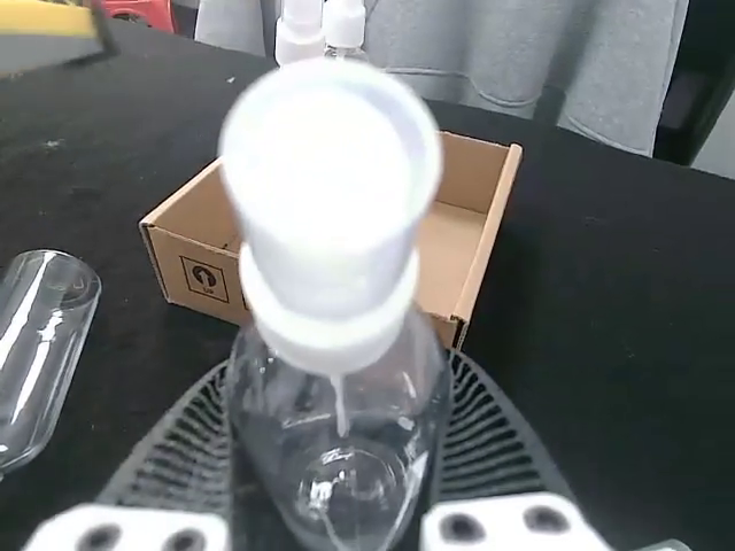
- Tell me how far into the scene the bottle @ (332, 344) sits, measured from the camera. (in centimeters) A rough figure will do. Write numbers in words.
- Nine centimetres.
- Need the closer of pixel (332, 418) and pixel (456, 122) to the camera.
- Pixel (332, 418).
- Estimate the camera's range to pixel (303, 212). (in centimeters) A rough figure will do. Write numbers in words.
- Six centimetres.
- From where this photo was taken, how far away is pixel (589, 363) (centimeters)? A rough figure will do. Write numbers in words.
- Twenty-five centimetres.
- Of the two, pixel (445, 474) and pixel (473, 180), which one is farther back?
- Pixel (473, 180).
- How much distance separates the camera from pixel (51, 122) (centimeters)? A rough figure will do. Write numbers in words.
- Forty-two centimetres.
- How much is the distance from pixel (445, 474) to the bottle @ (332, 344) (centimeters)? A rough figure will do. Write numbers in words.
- Three centimetres.
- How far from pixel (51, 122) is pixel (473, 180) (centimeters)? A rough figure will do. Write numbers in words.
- Thirty-four centimetres.
